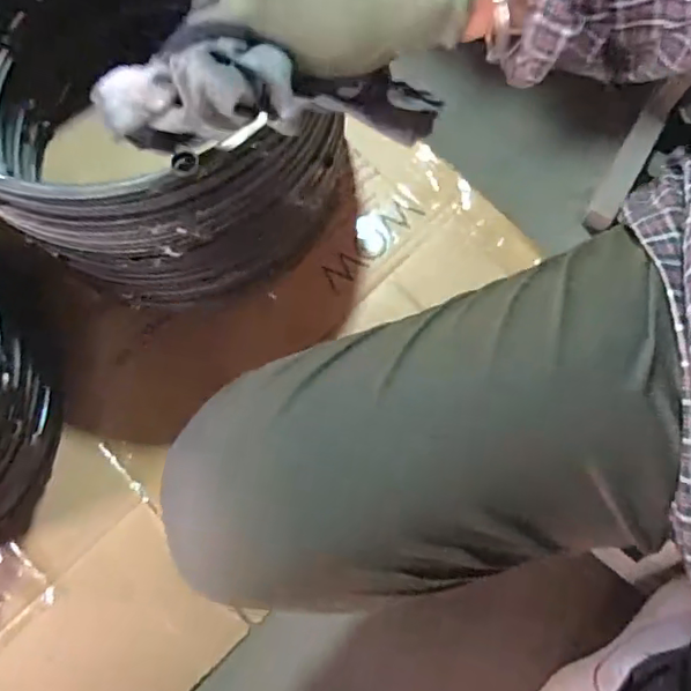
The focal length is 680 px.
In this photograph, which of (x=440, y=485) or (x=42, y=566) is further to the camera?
(x=42, y=566)

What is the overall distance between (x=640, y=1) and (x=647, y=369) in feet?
0.655

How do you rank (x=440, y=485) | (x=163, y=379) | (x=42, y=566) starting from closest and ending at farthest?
(x=440, y=485), (x=42, y=566), (x=163, y=379)

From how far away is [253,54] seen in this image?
0.377 metres

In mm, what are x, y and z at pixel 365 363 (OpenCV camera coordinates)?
(10, 9, 350)

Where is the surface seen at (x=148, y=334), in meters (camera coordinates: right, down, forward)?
(-0.255, -0.015, 0.875)

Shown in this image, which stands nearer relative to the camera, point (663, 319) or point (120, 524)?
point (663, 319)

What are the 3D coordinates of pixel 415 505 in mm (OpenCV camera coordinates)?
(34, 76, 331)

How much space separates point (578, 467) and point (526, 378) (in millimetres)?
54

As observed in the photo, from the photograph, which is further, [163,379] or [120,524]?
[163,379]

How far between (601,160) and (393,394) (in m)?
0.643

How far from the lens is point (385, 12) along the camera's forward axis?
37.7 centimetres

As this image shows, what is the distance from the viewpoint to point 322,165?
2.253ft

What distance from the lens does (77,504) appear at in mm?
785

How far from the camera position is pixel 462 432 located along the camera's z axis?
1.100 ft

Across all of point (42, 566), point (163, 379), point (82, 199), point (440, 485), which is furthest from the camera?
point (163, 379)

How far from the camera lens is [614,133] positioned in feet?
2.749

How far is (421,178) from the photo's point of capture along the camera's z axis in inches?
33.12

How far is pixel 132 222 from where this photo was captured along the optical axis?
1.855 ft

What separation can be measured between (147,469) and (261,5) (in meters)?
0.558

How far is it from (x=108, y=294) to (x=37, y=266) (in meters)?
0.088

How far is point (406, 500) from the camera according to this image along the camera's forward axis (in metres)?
0.330
